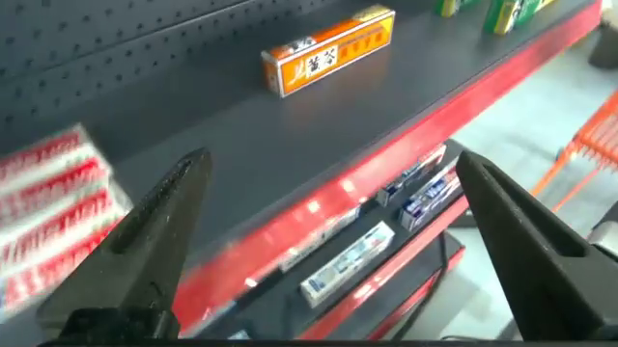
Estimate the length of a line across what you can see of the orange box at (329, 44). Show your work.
Real size ≈ 4.6 cm
Edge pixels: (324, 31), (339, 67)
Size in the image = √((339 - 324)² + (67 - 31)²) = 39 px
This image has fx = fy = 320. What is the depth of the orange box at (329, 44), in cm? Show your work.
Distance = focal length × real size / size in the image = 320 × 4.6 / 39 = 37.7 cm
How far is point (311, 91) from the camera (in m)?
0.366
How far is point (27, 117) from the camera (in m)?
0.349
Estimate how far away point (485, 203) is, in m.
0.105
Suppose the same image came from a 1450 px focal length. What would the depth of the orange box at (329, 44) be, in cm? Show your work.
Distance = focal length × real size / size in the image = 1450 × 4.6 / 39 = 171.0 cm
